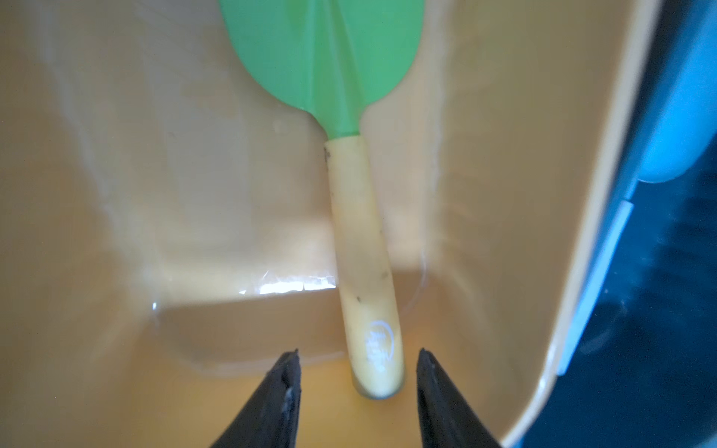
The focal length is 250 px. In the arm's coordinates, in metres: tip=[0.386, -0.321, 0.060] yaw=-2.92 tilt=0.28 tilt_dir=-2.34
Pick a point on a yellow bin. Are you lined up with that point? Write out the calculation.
Yellow bin: pixel (168, 268)
Where the gripper would land: (353, 351)
Gap right in the picture ≈ -0.075 m
Gap up in the picture ≈ 0.025 m
Picture right, in the arm's axes = (cos(yaw), sin(yaw)) = (cos(-2.92), sin(-2.92)) = (-0.976, -0.220)
Picture up, in the arm's axes = (-sin(yaw), cos(yaw)) = (0.220, -0.976)
Move = gap right × picture right + gap up × picture up = -0.075 × (-0.976, -0.220) + 0.025 × (0.220, -0.976) = (0.079, -0.008) m
Goal = tip + move = (0.386, -0.321) + (0.079, -0.008) = (0.465, -0.329) m
Length of the move = √(0.079² + (-0.008)²) = 0.079 m
Lined up (within 0.02 m)? 0.079 ≥ 0.02, so no
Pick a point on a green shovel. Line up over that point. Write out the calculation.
Green shovel: pixel (329, 53)
Where the gripper would land: (353, 351)
Gap right in the picture ≈ -0.004 m
Gap up in the picture ≈ 0.102 m
Picture right, in the arm's axes = (cos(yaw), sin(yaw)) = (cos(-2.92), sin(-2.92)) = (-0.976, -0.220)
Picture up, in the arm's axes = (-sin(yaw), cos(yaw)) = (0.220, -0.976)
Move = gap right × picture right + gap up × picture up = -0.004 × (-0.976, -0.220) + 0.102 × (0.220, -0.976) = (0.026, -0.099) m
Goal = tip + move = (0.386, -0.321) + (0.026, -0.099) = (0.412, -0.420) m
Length of the move = √(0.026² + (-0.099)²) = 0.102 m
Lined up already (within 0.02 m)? 0.102 ≥ 0.02, so no
